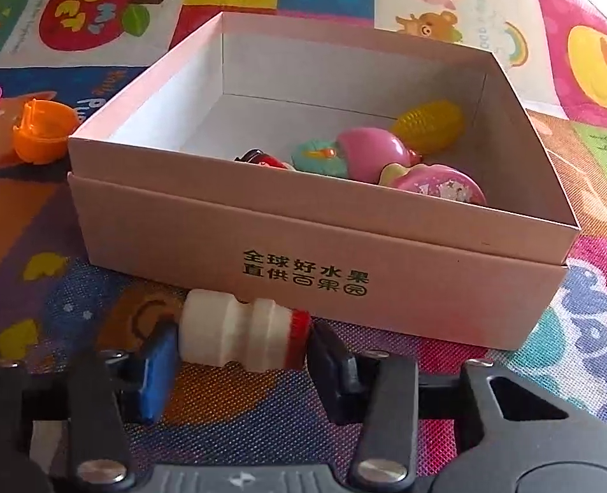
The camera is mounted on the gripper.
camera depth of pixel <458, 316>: 7 inches
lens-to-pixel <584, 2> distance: 19 inches
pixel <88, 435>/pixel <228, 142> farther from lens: pixel <228, 142>
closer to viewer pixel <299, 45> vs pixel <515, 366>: pixel <515, 366>
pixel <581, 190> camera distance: 12 inches
